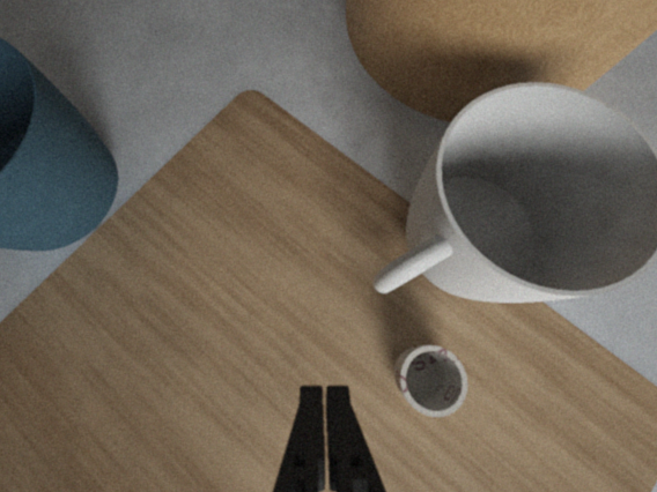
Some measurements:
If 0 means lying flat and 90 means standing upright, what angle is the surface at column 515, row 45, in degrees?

88 degrees

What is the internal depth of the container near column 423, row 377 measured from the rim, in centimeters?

2.4 centimeters

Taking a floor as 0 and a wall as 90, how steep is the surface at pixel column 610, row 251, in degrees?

88 degrees

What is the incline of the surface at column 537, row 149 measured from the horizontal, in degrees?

86 degrees

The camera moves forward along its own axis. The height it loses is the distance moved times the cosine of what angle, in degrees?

13 degrees

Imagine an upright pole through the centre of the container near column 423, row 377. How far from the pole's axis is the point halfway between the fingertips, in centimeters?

5.3 centimeters

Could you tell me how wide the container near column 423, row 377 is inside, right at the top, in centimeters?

2.7 centimeters

